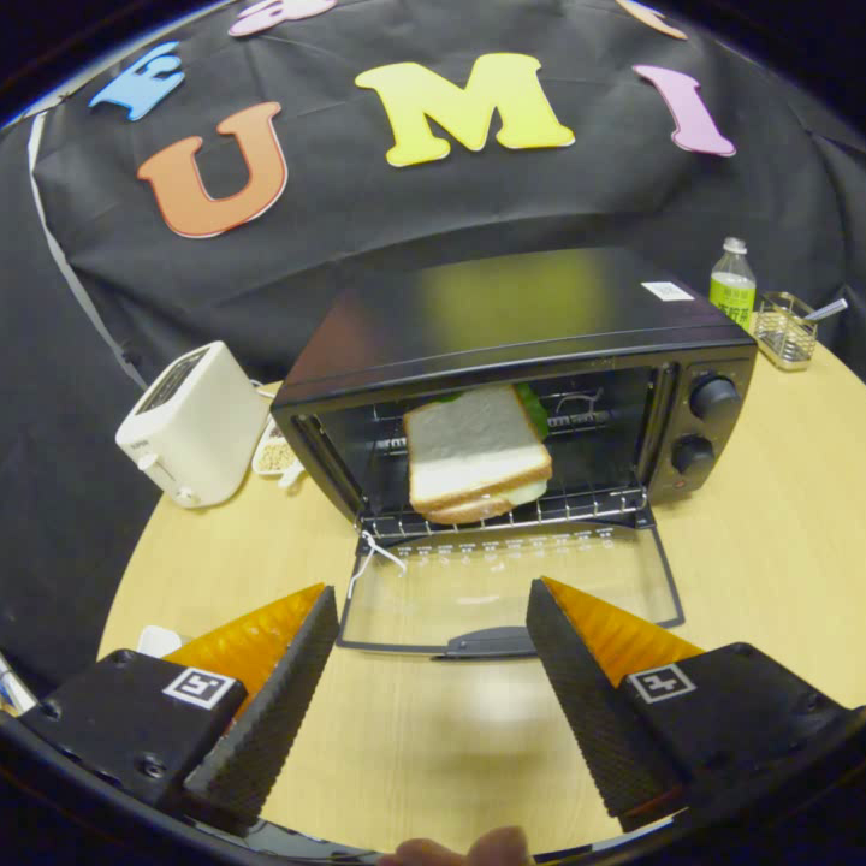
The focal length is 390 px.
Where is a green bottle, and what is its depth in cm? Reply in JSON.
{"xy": [729, 274], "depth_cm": 32.8}
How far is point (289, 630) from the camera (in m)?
0.11
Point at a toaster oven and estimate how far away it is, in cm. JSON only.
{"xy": [574, 322], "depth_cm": 23.0}
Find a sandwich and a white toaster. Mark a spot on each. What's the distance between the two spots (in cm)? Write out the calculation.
Sandwich: pixel (478, 455), depth ≈ 27.4 cm
White toaster: pixel (189, 431), depth ≈ 39.6 cm
Difference in the image plane ≈ 32.4 cm
Depth difference = 39.6 - 27.4 = 12.2 cm
Total distance = √(difference in the image plane² + depth difference²) = √(32.4² + 12.2²) = 34.6 cm
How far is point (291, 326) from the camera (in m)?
0.68
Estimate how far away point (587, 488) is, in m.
0.30
